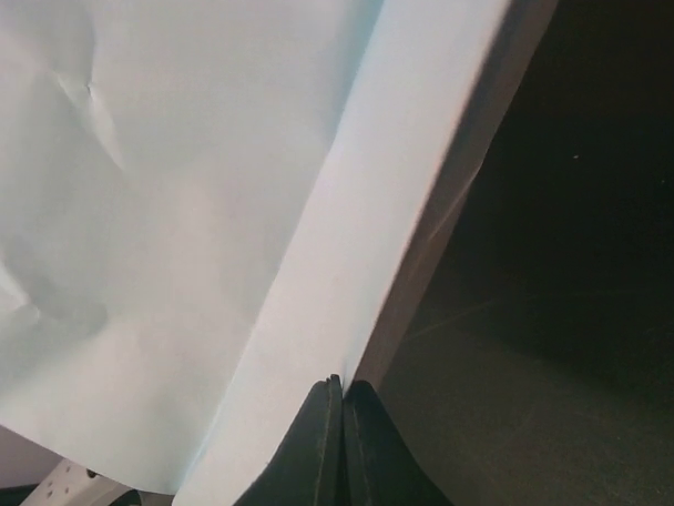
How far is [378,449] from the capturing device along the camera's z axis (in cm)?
6.6

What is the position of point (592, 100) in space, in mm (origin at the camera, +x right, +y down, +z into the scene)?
(147, -88, 250)

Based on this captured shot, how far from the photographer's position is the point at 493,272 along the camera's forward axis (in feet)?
0.917

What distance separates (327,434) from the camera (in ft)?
0.232

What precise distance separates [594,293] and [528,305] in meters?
0.037

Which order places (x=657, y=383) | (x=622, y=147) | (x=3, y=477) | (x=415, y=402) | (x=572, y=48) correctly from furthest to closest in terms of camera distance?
(x=3, y=477), (x=415, y=402), (x=572, y=48), (x=622, y=147), (x=657, y=383)

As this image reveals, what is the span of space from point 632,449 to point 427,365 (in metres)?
0.128

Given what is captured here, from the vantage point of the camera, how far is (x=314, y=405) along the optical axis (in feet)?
0.265

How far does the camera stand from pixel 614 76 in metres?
0.243

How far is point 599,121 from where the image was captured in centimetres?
24.5

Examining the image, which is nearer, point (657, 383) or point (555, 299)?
point (657, 383)

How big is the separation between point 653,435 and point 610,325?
0.052 m

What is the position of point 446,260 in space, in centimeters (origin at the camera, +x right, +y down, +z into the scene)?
(7.8, 0.5, 31.0)

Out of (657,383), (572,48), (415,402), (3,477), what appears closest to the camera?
(657,383)

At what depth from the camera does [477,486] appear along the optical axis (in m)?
0.261

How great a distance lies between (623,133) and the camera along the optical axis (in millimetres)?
234

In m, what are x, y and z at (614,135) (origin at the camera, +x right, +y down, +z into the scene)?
(0.152, -0.064, 0.237)

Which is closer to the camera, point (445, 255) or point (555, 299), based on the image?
point (555, 299)

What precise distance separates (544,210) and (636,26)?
0.109 meters

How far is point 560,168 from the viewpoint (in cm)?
25.8

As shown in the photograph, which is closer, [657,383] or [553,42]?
[657,383]

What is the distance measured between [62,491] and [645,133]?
542 millimetres
